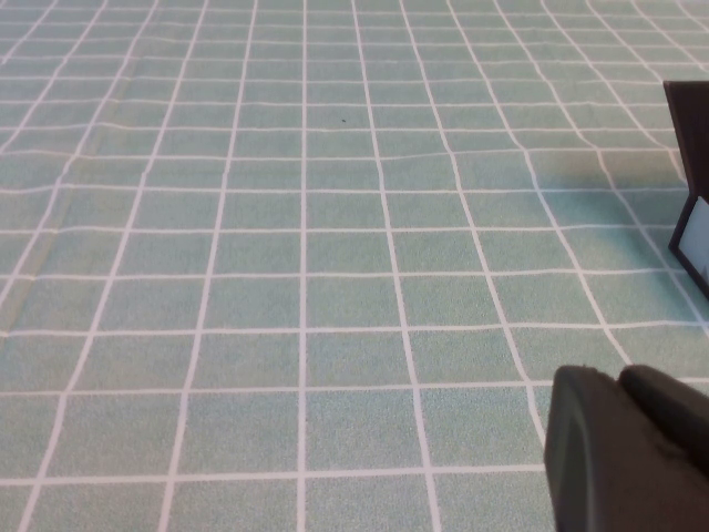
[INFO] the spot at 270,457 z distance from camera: 25.9 centimetres
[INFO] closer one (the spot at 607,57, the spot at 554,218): the spot at 554,218
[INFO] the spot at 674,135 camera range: 47.0 centimetres
